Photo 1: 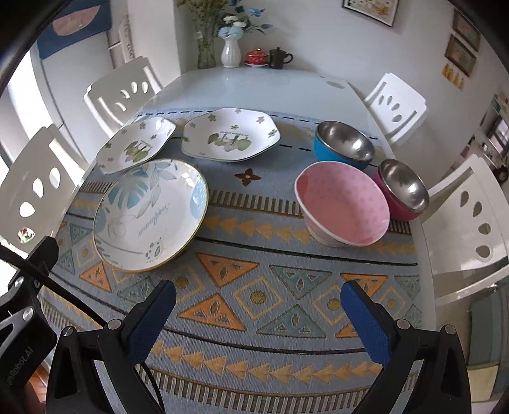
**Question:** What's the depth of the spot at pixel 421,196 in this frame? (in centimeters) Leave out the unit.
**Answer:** 25.6

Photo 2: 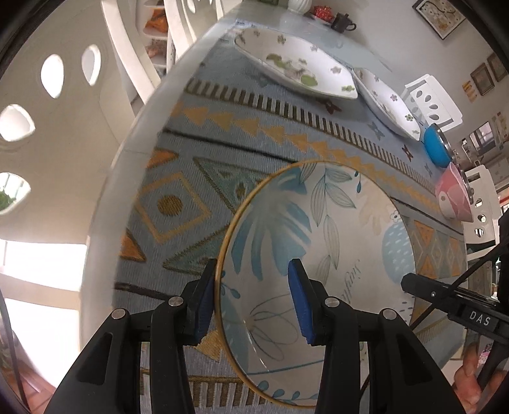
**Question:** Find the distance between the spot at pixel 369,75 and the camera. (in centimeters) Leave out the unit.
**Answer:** 30.7

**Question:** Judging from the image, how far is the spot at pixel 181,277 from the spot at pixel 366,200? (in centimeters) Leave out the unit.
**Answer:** 16.8

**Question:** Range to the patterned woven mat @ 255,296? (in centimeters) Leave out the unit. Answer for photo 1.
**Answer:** 22.8

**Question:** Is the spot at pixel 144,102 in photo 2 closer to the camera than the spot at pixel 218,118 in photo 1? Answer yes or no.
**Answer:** yes

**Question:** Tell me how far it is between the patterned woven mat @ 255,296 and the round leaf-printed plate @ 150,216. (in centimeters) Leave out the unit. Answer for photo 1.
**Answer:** 19.3

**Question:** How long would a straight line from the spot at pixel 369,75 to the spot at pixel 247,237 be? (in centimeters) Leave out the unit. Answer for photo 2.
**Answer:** 43.8

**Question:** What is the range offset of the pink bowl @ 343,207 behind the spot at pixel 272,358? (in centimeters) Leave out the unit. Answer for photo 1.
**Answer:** 9.9

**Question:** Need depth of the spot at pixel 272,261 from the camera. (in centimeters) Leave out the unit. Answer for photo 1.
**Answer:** 25.2

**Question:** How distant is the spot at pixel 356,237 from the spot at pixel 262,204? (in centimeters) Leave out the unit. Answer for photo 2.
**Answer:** 9.6

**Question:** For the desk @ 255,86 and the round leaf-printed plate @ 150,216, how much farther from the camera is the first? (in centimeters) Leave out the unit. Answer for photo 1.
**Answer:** 27.4

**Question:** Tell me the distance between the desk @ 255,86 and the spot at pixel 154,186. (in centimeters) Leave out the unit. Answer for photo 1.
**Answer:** 50.2

